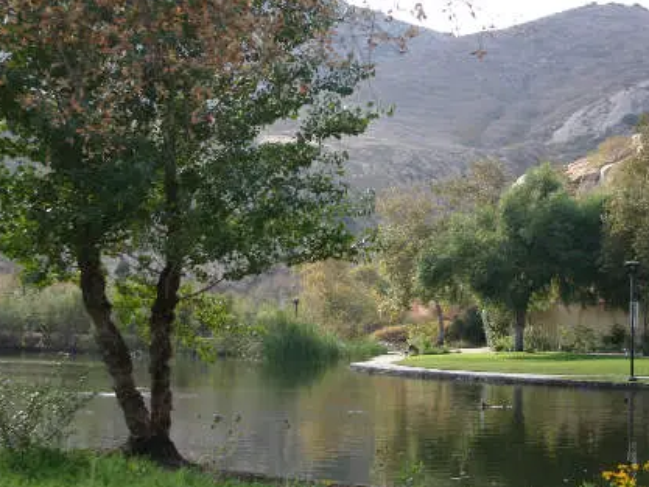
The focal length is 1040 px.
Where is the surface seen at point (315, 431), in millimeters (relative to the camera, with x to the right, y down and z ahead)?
(-166, 3484, 19275)

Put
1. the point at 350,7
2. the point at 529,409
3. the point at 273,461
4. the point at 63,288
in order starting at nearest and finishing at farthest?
the point at 350,7
the point at 273,461
the point at 529,409
the point at 63,288

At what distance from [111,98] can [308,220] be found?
13.2 ft

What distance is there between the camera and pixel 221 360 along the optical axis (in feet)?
171

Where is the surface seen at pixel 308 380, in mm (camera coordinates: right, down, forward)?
(-525, 4730, 35988)

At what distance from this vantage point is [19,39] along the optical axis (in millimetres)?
9204

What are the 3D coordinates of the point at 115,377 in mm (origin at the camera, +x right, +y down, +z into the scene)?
(-2262, 1456, 11468)

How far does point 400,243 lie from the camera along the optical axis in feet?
202

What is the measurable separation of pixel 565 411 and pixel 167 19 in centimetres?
1827

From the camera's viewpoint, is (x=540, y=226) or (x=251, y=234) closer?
(x=251, y=234)

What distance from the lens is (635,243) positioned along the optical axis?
46629mm

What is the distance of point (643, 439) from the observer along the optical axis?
17.9 m

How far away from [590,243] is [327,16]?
149ft

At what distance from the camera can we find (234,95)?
37.6 feet

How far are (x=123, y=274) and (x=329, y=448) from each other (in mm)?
5114

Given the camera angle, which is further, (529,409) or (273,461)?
(529,409)

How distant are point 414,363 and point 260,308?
55.4ft

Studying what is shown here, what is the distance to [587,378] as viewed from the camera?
3161 centimetres

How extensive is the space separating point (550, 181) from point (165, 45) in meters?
47.0

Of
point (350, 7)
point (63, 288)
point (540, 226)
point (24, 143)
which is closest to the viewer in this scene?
point (350, 7)

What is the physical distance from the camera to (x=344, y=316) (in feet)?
230

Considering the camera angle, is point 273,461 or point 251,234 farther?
point 273,461

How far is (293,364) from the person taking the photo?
47628 millimetres
